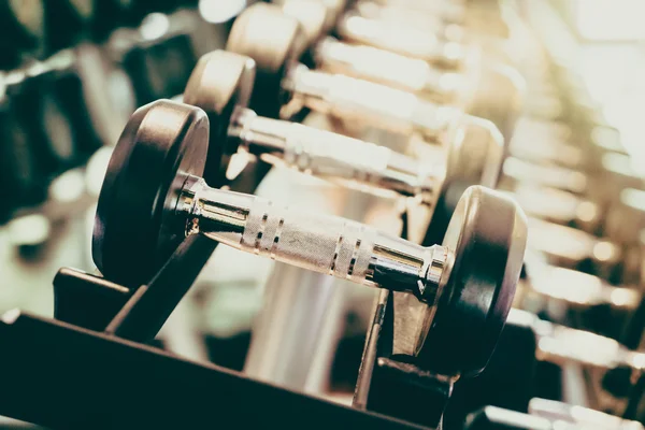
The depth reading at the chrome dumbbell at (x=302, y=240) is 441 mm.
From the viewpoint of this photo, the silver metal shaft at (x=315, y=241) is 441 mm away.
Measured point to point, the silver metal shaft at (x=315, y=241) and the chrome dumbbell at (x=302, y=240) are 7 mm apart.
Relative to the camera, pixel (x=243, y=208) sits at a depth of 450 mm.
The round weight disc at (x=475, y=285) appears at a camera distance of 396 mm.
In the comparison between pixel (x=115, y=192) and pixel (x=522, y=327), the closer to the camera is pixel (x=115, y=192).
